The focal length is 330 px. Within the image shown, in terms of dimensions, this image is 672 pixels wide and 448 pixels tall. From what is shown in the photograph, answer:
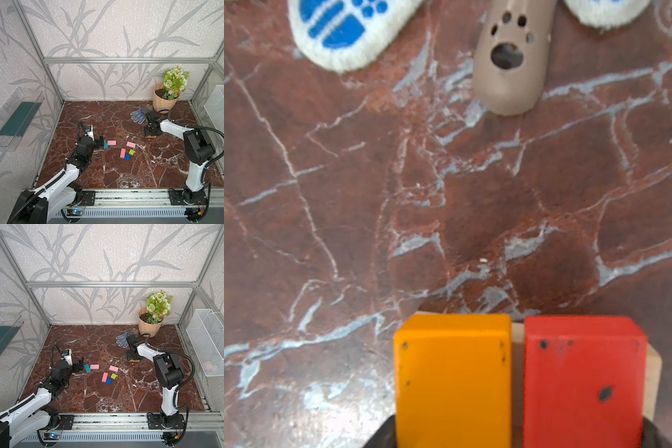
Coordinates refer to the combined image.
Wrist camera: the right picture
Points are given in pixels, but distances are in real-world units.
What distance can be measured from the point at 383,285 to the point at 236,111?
67mm

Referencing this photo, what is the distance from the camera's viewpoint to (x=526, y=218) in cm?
10.4

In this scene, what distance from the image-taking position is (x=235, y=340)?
0.410 feet

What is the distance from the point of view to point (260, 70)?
0.385ft

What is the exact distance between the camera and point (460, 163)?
0.352 ft

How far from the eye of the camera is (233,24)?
118 mm

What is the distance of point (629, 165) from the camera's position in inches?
3.81

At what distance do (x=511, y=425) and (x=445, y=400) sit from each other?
0.017 metres

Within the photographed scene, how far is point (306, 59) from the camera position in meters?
0.114

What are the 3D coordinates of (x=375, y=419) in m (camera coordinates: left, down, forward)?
(0.023, 0.062, 0.118)

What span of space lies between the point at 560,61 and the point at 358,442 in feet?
0.439

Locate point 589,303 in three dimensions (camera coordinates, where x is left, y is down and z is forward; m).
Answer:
(-0.046, 0.024, 0.101)

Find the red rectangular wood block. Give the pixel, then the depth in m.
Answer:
(582,404), 0.075 m

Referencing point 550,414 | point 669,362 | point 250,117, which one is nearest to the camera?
point 550,414

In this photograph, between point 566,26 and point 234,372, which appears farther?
point 234,372

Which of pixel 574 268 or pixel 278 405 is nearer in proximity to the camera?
pixel 574 268

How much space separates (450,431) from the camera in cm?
8.1

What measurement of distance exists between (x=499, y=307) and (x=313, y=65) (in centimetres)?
9.0

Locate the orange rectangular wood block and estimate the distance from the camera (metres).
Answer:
(453, 404), 0.080 metres
